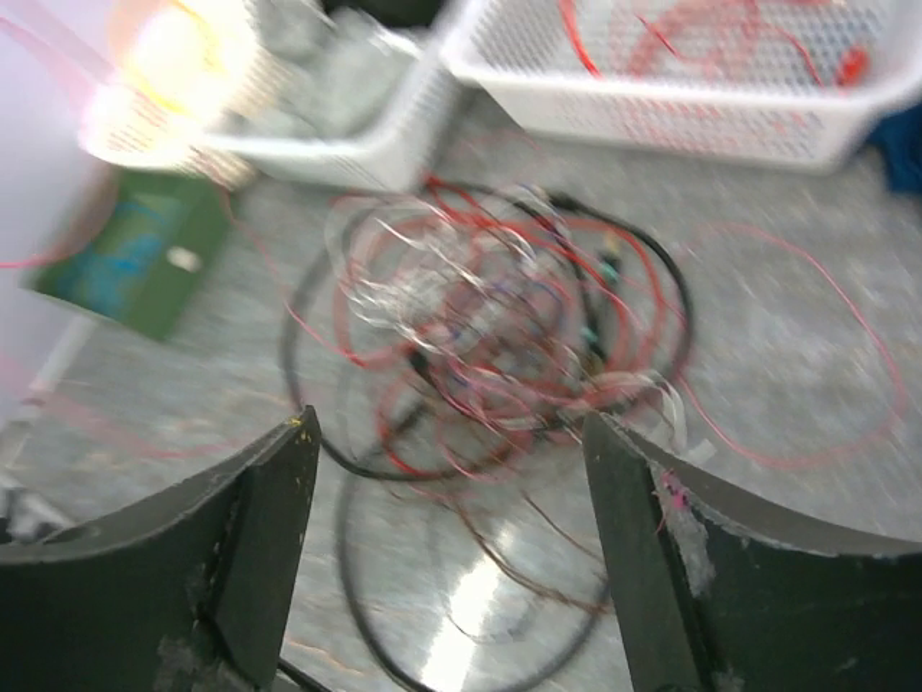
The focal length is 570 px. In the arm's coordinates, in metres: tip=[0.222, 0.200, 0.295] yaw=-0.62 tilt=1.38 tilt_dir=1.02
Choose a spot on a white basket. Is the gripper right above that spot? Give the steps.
White basket: pixel (770, 116)
Spot straight below the gripper: (604, 564)
Error right in the image ~ 0.160 m
Error up in the image ~ 0.261 m
Image right, in the arm's axes = (cos(yaw), sin(yaw)) = (cos(-0.62), sin(-0.62)) = (0.814, -0.581)
Image up, in the arm's axes = (-sin(yaw), cos(yaw)) = (0.581, 0.814)
Move = error right * image right + error up * image up = 0.160 * (0.814, -0.581) + 0.261 * (0.581, 0.814) = (0.282, 0.119) m
Goal = tip + move = (0.222, 0.200) + (0.282, 0.119) = (0.504, 0.319) m
Distance to move = sqrt(0.282**2 + 0.119**2) = 0.306 m
Lined up (within 0.02 m)? 0.306 >= 0.02, so no
